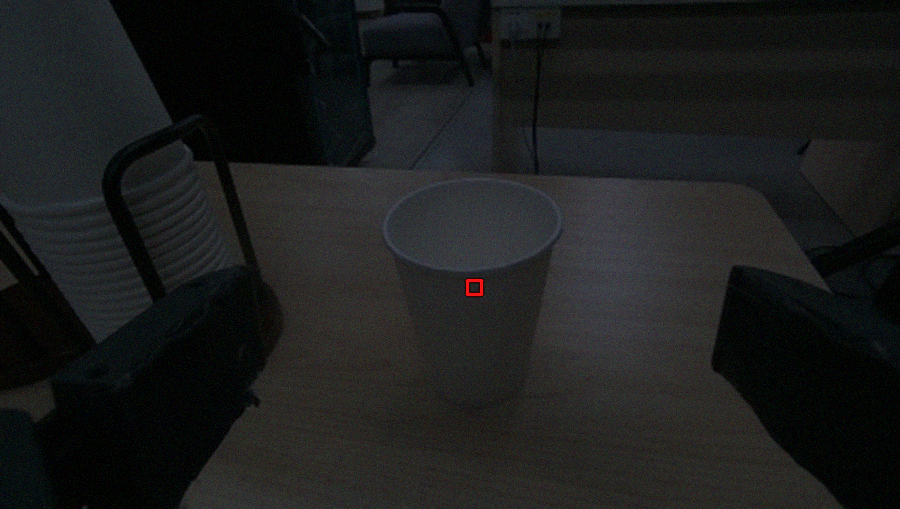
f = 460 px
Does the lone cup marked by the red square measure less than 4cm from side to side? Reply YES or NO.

NO

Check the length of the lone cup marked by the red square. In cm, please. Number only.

10.6

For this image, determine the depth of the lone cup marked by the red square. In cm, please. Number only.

17.0

